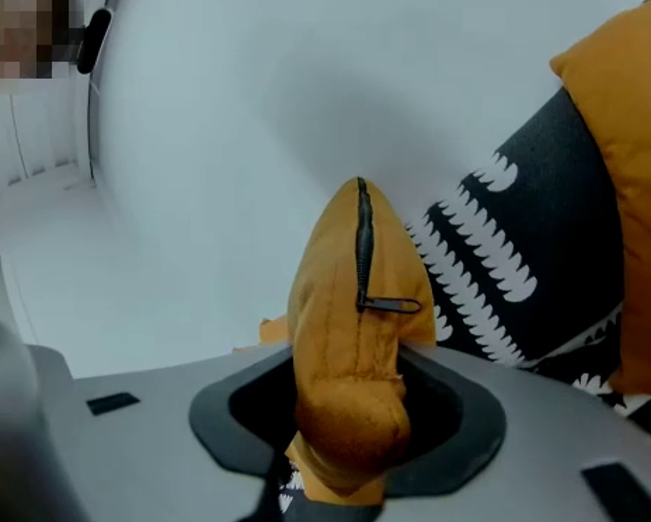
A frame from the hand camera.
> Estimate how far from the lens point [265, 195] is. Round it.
47 cm
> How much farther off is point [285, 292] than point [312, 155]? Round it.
22 cm
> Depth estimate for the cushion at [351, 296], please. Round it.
9 cm
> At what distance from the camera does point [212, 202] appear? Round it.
58 cm
